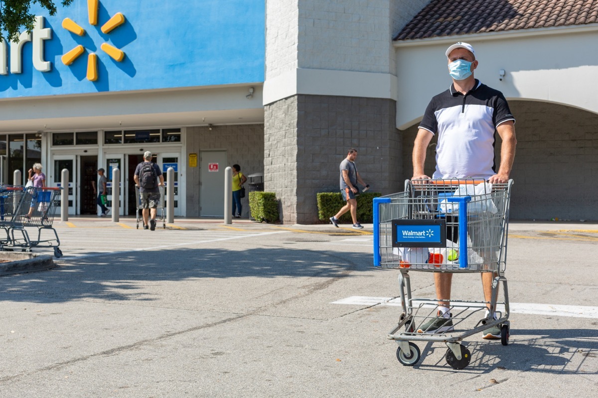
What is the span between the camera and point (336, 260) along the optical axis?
10.6 metres

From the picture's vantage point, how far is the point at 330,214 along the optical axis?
18.9 meters

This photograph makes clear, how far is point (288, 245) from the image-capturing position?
1319 centimetres

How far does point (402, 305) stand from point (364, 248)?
781cm

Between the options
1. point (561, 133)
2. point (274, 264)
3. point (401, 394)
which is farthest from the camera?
point (561, 133)

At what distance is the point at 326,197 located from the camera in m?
18.9

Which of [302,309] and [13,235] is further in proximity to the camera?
[13,235]

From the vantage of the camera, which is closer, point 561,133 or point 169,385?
point 169,385

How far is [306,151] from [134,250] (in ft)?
26.5

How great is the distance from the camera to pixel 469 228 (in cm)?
446

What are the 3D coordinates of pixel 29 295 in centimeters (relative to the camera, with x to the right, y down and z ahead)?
(-289, 104, 734)

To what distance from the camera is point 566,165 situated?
2103 cm

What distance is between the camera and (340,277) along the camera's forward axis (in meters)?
8.79

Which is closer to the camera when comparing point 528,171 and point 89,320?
point 89,320

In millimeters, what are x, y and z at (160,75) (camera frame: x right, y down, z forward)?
(-4454, -3988, 22016)

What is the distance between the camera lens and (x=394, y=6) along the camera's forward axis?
19.8m

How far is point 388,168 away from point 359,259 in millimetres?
9403

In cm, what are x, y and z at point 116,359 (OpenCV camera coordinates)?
(-124, 110, 466)

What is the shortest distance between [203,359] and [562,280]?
5.39 meters

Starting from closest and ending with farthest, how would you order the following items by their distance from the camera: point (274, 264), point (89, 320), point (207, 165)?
point (89, 320) < point (274, 264) < point (207, 165)

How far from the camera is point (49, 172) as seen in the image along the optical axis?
94.0 feet

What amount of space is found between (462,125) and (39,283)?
5547 mm

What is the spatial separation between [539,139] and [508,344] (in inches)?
694
